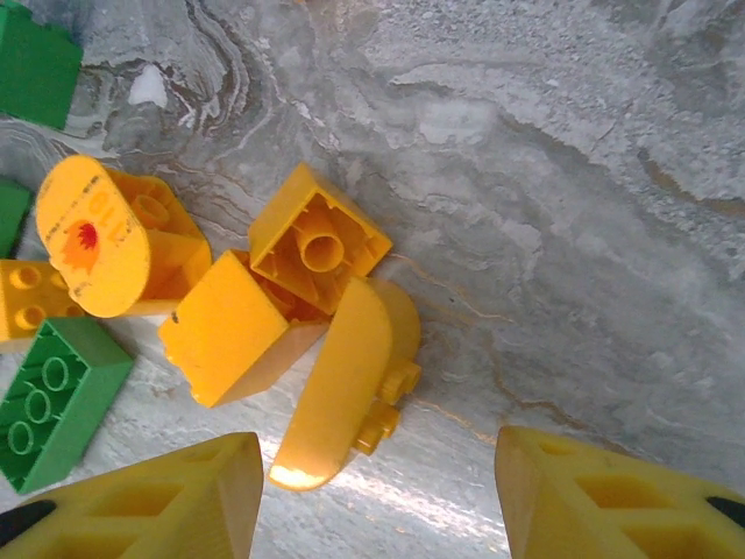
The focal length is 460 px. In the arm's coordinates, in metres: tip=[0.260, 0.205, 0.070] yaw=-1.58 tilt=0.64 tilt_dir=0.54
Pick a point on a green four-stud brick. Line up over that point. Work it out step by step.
Green four-stud brick: at (52, 402)
Going straight down, the gripper lands at: (440, 406)
Offset right in the picture ≈ -0.143 m
Offset up in the picture ≈ -0.002 m
Picture right, in the arm's axes = (cos(yaw), sin(yaw)) = (cos(-1.58), sin(-1.58)) = (-0.009, -1.000)
Picture up, in the arm's axes = (-sin(yaw), cos(yaw)) = (1.000, -0.009)
Move = offset right × picture right + offset up × picture up = -0.143 × (-0.009, -1.000) + (-0.002) × (1.000, -0.009) = (-0.001, 0.143) m
Target = tip + move = (0.260, 0.205) + (-0.001, 0.143) = (0.259, 0.348) m
Distance to move = √((-0.001)² + 0.143²) = 0.143 m
Lined up before moving (within 0.02 m)? 0.143 ≥ 0.02, so no
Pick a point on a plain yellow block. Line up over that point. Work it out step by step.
Plain yellow block: at (239, 339)
Going straight down, the gripper lands at: (440, 406)
Offset right in the picture ≈ -0.052 m
Offset up in the picture ≈ 0.022 m
Picture right, in the arm's axes = (cos(yaw), sin(yaw)) = (cos(-1.58), sin(-1.58)) = (-0.009, -1.000)
Picture up, in the arm's axes = (-sin(yaw), cos(yaw)) = (1.000, -0.009)
Move = offset right × picture right + offset up × picture up = -0.052 × (-0.009, -1.000) + 0.022 × (1.000, -0.009) = (0.022, 0.052) m
Target = tip + move = (0.260, 0.205) + (0.022, 0.052) = (0.282, 0.257) m
Distance to move = √(0.022² + 0.052²) = 0.056 m
Lined up before moving (within 0.02 m)? 0.056 ≥ 0.02, so no
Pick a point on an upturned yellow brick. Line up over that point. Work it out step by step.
Upturned yellow brick: at (317, 239)
Going straight down, the gripper lands at: (440, 406)
Offset right in the picture ≈ -0.033 m
Offset up in the picture ≈ 0.053 m
Picture right, in the arm's axes = (cos(yaw), sin(yaw)) = (cos(-1.58), sin(-1.58)) = (-0.009, -1.000)
Picture up, in the arm's axes = (-sin(yaw), cos(yaw)) = (1.000, -0.009)
Move = offset right × picture right + offset up × picture up = -0.033 × (-0.009, -1.000) + 0.053 × (1.000, -0.009) = (0.053, 0.033) m
Target = tip + move = (0.260, 0.205) + (0.053, 0.033) = (0.313, 0.238) m
Distance to move = √(0.053² + 0.033²) = 0.062 m
Lined up before moving (within 0.02 m)? 0.062 ≥ 0.02, so no
